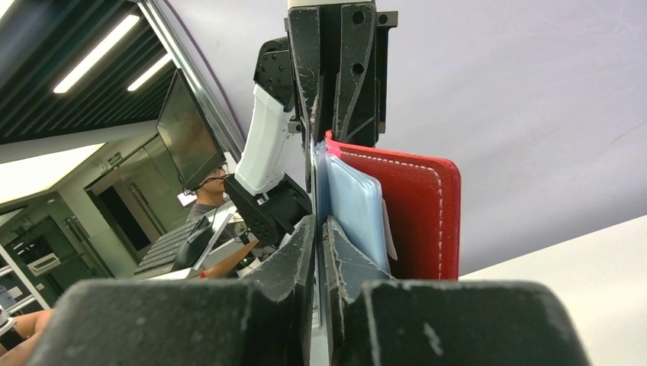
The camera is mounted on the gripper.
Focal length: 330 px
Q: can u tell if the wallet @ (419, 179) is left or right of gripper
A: Right
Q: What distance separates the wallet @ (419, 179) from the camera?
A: 11.1 cm
